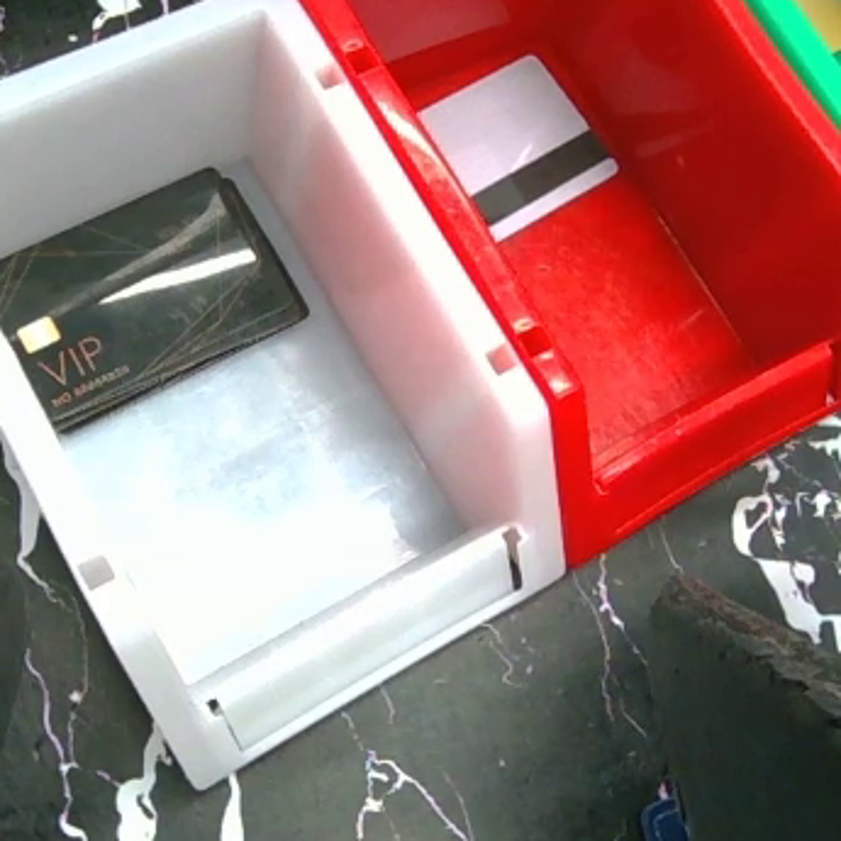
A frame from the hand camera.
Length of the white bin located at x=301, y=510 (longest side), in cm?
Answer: 18.3
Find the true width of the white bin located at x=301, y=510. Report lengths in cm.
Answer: 12.0
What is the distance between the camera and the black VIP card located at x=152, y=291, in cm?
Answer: 32.9
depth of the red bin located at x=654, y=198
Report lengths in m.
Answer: 0.368
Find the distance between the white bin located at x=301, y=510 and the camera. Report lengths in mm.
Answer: 327
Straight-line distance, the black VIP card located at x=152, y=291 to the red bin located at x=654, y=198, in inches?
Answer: 7.0
